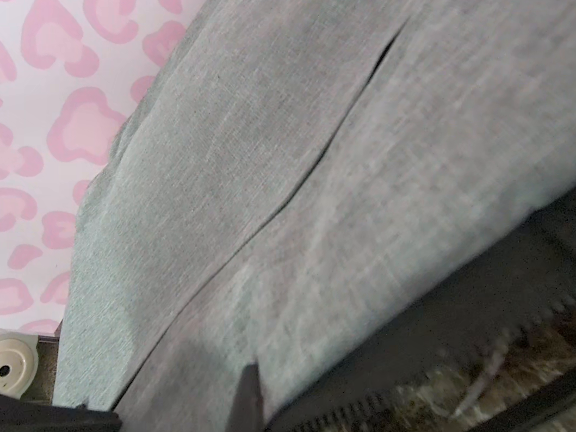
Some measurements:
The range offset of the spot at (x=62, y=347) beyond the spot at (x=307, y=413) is sixteen centimetres.
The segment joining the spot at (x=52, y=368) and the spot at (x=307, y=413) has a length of thirty-seven centimetres.
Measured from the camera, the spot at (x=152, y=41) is thirty-nine centimetres away.
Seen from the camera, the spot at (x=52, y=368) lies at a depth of thirty-five centimetres.
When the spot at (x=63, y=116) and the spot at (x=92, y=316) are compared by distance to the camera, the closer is the spot at (x=92, y=316).
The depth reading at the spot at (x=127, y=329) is eighteen centimetres.
